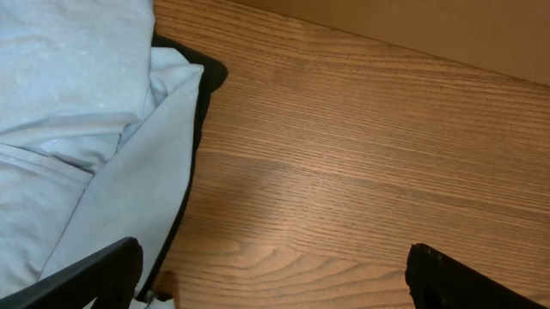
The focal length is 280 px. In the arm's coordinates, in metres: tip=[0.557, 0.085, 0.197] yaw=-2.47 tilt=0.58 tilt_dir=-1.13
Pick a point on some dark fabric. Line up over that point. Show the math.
Dark fabric: pixel (215, 75)
Where the gripper would land: (246, 207)
Error right in the image ≈ -0.035 m
Error up in the image ≈ 0.135 m
Image right, in the arm's axes = (cos(yaw), sin(yaw)) = (cos(-2.47), sin(-2.47)) = (-0.783, -0.622)
Image up, in the arm's axes = (-sin(yaw), cos(yaw)) = (0.622, -0.783)
Move = error right × image right + error up × image up = -0.035 × (-0.783, -0.622) + 0.135 × (0.622, -0.783) = (0.111, -0.084) m
Target = tip + move = (0.557, 0.085) + (0.111, -0.084) = (0.668, 0.001) m
Length of the move = √(0.111² + (-0.084)²) = 0.139 m
Lined up before moving (within 0.02 m)? 0.139 ≥ 0.02, so no
